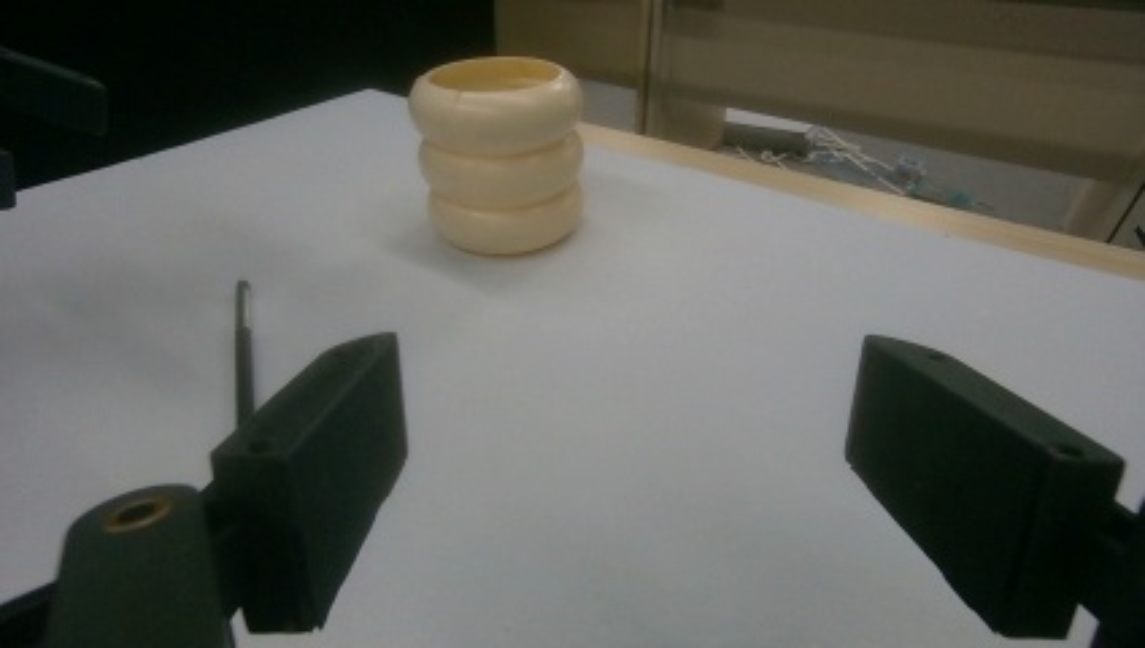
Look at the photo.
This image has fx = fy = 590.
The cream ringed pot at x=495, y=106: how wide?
9.6 centimetres
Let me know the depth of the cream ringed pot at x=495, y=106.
31.1 centimetres
